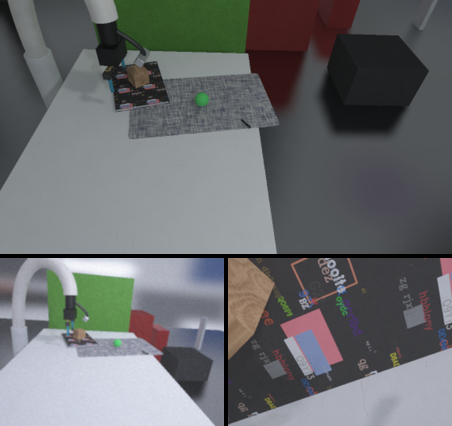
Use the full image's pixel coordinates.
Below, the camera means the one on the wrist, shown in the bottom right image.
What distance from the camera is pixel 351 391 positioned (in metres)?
0.170

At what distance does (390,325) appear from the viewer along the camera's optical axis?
0.442 ft

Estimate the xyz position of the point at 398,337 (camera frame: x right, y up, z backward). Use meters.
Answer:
(0.031, 0.002, -0.139)

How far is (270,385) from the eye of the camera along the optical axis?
148mm

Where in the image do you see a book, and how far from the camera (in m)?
[339,310], 0.128 m

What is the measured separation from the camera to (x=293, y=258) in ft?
0.373

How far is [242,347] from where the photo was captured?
0.437 feet

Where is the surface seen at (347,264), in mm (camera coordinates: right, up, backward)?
(3, 35, -117)

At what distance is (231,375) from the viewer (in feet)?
0.464

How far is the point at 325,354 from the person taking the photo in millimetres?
140

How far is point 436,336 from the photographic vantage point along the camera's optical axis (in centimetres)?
14.1
